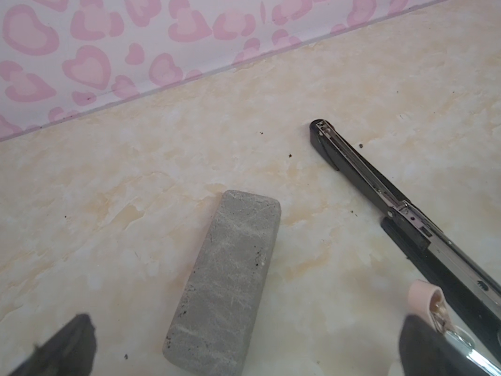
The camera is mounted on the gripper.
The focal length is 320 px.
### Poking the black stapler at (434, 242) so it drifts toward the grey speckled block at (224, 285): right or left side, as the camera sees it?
Right.

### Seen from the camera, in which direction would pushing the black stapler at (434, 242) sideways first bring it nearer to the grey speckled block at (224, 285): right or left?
Left.

